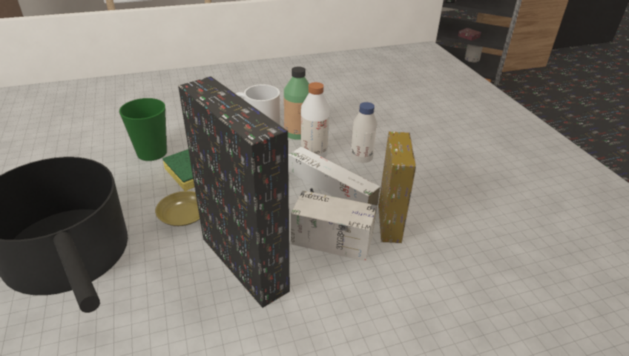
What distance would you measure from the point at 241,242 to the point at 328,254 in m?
0.18

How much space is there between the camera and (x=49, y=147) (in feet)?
3.34

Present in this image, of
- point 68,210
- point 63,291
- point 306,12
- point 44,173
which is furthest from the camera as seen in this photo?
point 306,12

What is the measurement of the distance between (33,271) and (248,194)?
0.35 m

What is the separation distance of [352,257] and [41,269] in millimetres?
461

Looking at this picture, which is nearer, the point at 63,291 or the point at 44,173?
the point at 63,291

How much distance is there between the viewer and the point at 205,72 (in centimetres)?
133.2

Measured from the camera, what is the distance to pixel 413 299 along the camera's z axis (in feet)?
2.35

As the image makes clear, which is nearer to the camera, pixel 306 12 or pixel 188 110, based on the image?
pixel 188 110

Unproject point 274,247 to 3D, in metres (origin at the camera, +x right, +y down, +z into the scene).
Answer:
(-0.055, 0.094, 0.642)

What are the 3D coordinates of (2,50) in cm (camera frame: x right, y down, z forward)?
(-77.5, -31.6, 118.3)

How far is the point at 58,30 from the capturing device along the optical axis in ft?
3.92

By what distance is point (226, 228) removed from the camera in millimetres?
693

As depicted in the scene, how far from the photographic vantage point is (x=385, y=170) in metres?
0.81

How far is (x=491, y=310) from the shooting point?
70.5 cm

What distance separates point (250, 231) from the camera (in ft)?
2.04

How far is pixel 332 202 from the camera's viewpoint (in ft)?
2.57

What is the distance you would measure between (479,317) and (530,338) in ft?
0.23

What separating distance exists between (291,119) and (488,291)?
534 mm

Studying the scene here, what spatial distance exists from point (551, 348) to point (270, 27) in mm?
1072

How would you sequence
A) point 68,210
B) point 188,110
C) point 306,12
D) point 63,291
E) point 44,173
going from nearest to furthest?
point 188,110
point 63,291
point 44,173
point 68,210
point 306,12

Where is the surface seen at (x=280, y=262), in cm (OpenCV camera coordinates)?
(-4.8, 11.9, 66.9)
